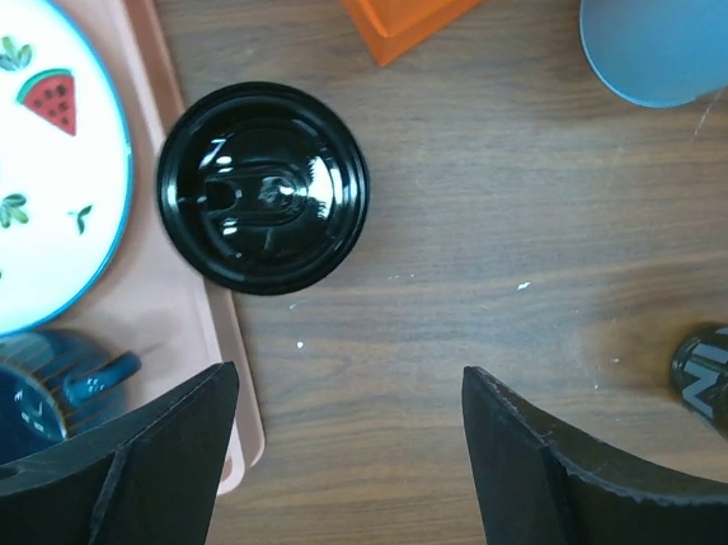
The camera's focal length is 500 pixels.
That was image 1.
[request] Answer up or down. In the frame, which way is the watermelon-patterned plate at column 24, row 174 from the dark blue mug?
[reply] Up
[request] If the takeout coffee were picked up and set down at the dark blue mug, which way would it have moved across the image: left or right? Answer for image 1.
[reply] Left
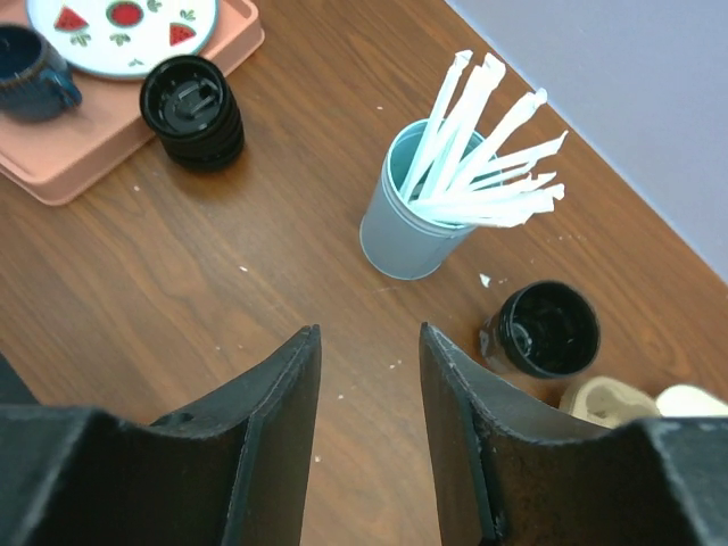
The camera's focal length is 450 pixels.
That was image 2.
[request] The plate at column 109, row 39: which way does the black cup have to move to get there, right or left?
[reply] Left
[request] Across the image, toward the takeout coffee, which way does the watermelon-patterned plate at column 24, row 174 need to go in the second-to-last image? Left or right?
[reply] Right
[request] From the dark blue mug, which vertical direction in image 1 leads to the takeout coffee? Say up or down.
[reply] Up
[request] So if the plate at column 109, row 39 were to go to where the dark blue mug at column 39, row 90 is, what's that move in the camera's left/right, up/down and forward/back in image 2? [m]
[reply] Left: 0.026 m, down: 0.092 m, back: 0.074 m
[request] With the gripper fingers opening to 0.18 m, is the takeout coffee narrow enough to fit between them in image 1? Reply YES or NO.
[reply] YES
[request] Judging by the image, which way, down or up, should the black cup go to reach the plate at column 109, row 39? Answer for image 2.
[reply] Up
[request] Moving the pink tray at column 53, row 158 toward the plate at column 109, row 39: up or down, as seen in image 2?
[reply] Up
